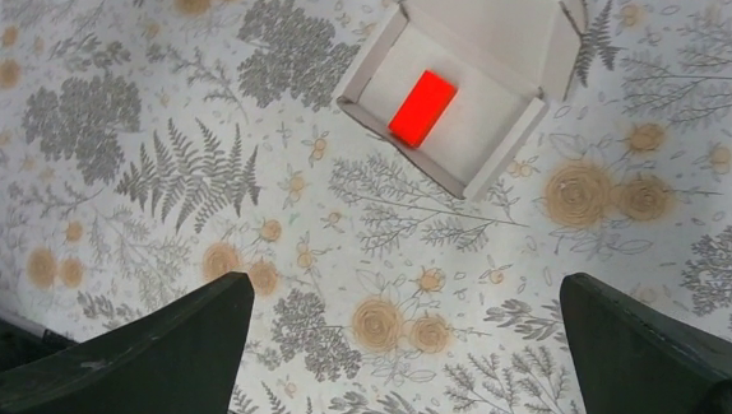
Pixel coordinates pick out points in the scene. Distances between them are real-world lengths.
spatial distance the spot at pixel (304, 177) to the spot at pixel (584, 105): 217mm.
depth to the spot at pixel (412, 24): 407mm.
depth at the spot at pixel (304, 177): 444mm.
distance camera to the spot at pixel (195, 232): 486mm.
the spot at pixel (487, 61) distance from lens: 367mm.
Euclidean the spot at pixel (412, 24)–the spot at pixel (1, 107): 450mm.
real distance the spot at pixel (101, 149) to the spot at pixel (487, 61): 372mm.
